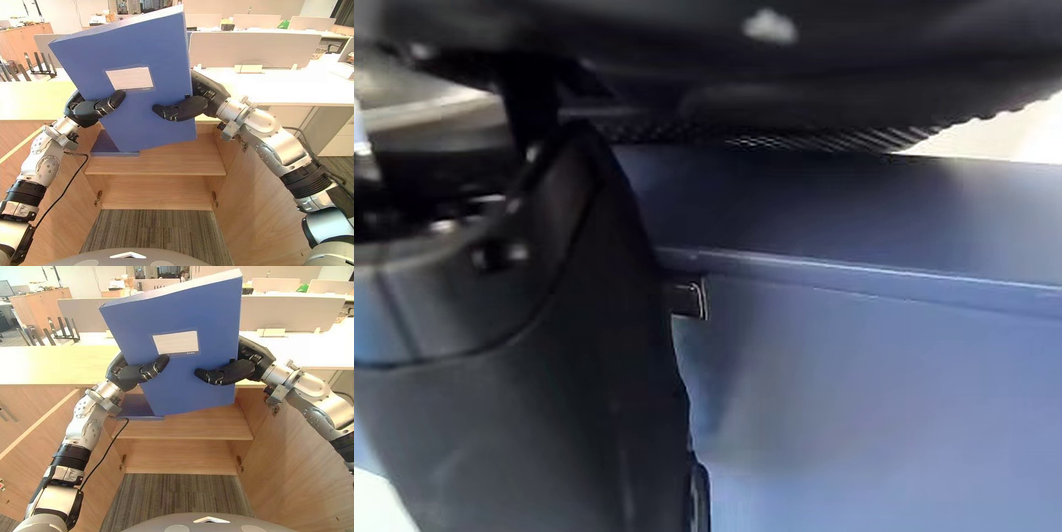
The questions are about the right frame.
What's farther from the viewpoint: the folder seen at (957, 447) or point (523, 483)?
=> the folder seen at (957, 447)
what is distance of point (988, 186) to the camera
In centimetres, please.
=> 8.1 centimetres
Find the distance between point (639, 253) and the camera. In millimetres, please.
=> 67 millimetres
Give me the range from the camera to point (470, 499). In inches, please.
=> 2.5 inches
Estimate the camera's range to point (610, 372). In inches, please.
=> 2.5 inches
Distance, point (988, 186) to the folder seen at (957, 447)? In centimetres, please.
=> 4.5 centimetres
